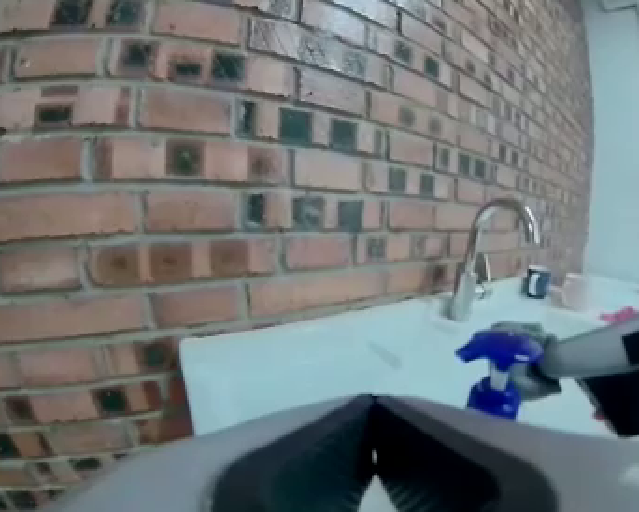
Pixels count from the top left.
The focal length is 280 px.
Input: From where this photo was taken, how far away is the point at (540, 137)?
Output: 71.5 cm
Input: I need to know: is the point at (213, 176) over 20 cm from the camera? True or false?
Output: true
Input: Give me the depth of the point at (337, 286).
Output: 45.8 cm
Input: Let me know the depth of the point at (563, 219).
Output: 90.0 cm
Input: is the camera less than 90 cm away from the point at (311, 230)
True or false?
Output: true
